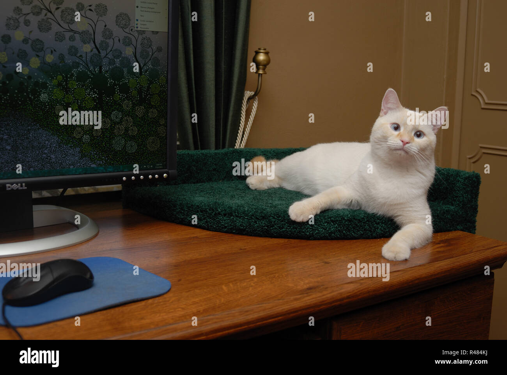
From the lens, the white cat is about 1.43 m away.
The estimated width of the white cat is 0.37 m.
